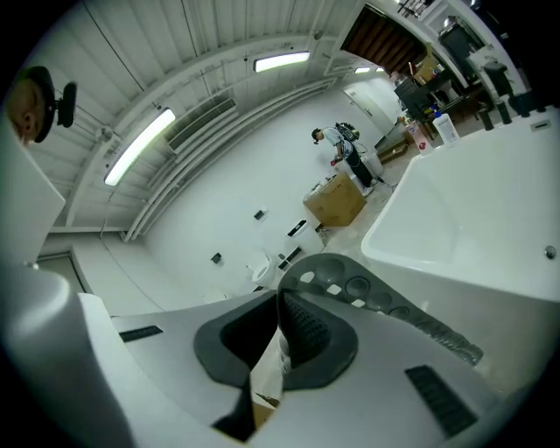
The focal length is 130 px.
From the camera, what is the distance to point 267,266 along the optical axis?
1.796 m

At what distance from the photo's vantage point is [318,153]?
259.1cm

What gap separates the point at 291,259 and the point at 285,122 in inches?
115.06

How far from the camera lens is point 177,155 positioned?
5.421 ft

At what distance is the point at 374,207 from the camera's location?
158.1cm

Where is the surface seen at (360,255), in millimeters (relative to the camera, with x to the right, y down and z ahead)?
(780, 305, 1152)

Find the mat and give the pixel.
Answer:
(350, 288)

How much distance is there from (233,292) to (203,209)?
166.3 cm

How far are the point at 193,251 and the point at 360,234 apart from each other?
8.881ft

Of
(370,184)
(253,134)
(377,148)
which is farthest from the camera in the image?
(377,148)

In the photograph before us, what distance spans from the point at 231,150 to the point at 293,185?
1.424m

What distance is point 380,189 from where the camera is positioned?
1810 mm

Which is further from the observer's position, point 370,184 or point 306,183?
point 306,183

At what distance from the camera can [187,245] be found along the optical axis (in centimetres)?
216.8

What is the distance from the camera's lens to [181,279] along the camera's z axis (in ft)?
6.928

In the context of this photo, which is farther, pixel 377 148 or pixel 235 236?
pixel 377 148

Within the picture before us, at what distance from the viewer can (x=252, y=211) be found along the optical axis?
7.798ft

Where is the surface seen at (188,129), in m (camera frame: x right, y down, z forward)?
(-1.356, -1.407, 1.455)
